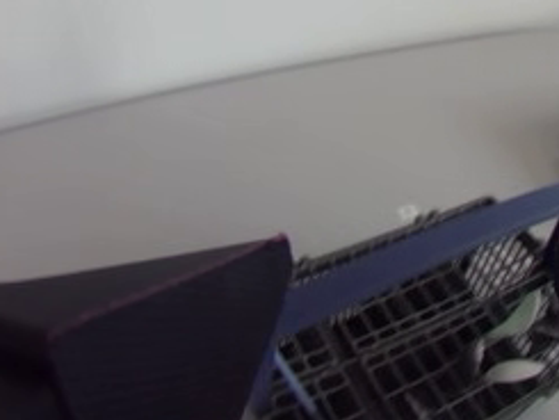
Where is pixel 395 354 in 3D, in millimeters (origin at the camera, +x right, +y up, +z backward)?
(65, -87, -295)

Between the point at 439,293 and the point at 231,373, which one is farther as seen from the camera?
the point at 439,293

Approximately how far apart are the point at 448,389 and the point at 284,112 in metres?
0.412

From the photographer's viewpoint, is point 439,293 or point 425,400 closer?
point 425,400

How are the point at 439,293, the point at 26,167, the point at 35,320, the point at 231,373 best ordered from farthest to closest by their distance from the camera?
the point at 26,167
the point at 439,293
the point at 231,373
the point at 35,320

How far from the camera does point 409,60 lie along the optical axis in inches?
26.93

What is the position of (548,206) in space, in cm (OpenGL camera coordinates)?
(13.7, -0.1, -24.0)

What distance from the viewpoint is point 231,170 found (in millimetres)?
557

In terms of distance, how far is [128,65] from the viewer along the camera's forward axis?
61.1cm

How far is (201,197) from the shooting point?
20.97 inches

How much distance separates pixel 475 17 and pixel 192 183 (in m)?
0.505

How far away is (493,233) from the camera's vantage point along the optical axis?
0.749 ft

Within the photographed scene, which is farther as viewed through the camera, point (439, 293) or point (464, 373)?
point (439, 293)

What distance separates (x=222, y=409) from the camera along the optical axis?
0.088 m

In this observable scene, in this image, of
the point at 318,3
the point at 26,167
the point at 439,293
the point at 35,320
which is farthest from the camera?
the point at 318,3

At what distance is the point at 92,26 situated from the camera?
55.4 cm

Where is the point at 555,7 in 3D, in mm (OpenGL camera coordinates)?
(468, 346, -749)

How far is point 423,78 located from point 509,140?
15.1 cm

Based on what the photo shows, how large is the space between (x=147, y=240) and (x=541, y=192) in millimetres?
371

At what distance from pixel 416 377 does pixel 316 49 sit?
1.666ft

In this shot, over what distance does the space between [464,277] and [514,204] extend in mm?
99

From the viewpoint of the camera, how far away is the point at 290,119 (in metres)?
0.606

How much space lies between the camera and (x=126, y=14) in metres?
0.559
